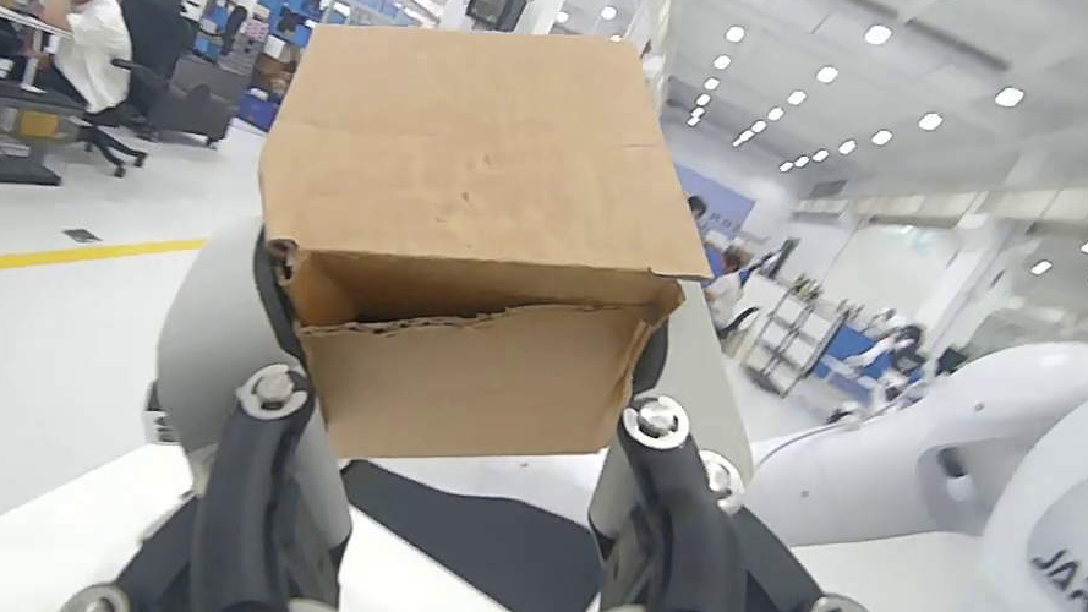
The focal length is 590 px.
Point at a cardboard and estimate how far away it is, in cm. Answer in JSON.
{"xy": [477, 222], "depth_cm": 10.4}
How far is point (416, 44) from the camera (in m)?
0.14
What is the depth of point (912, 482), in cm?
40.6
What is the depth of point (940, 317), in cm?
630.1
